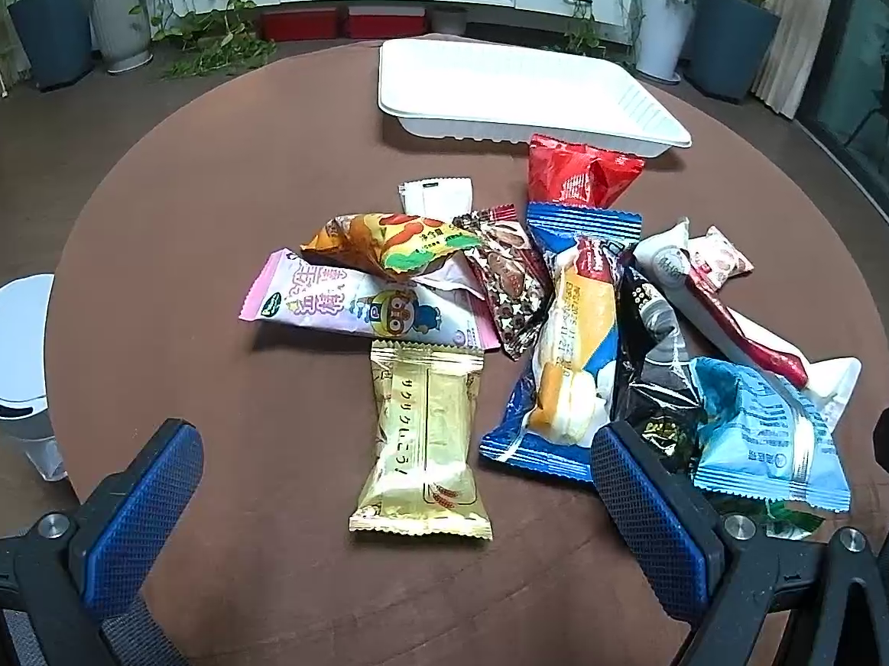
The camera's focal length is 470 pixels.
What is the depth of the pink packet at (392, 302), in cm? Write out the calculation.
Real size ≈ 12.4 cm
Edges: (253, 283), (487, 315)
Size in the image = √((487 − 253)² + (315 − 283)²) = 236 px
Depth = focal length × real size / size in the image = 470 × 12.4 / 236 = 24.7 cm
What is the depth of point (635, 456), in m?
0.085
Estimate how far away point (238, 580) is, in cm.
16.0
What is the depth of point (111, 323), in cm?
24.7
